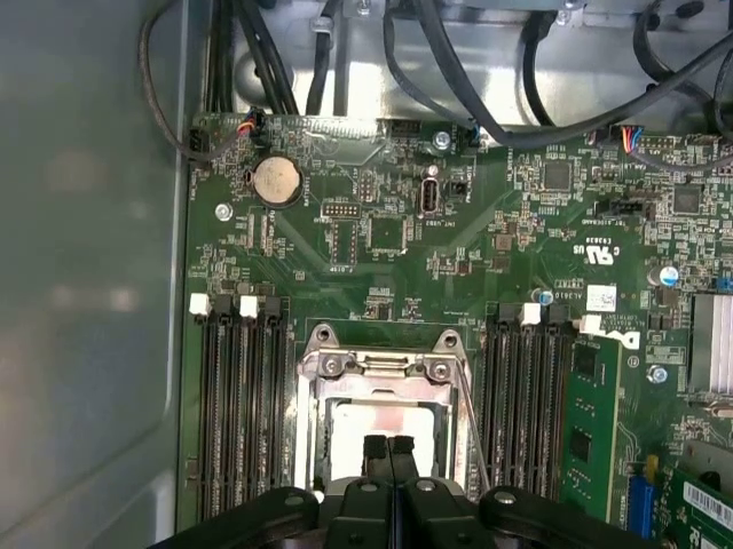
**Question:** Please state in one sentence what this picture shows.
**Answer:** The picture shows a black gripper positioned over a green computer motherboard inside a metal chassis.

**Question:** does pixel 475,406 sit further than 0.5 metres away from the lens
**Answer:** no

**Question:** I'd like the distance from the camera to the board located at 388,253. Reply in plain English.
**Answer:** The estimated depth of the board located at 388,253 from the camera is 0.200 metres.

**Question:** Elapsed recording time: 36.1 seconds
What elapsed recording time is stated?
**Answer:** 36.1 seconds

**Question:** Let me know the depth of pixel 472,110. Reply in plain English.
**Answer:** The estimated depth of pixel 472,110 from the camera is 0.165 metres.

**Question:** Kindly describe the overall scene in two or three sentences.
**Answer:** A green circuit board is mounted in a grey metal enclosure, with a processor socket near the centre and banks of memory slots on either side of it. Dark cables run across the top of the enclosure, and a round, silver coin battery sits towards the upper left of the board. The black jaws of a gripper extend into view from the bottom edge.

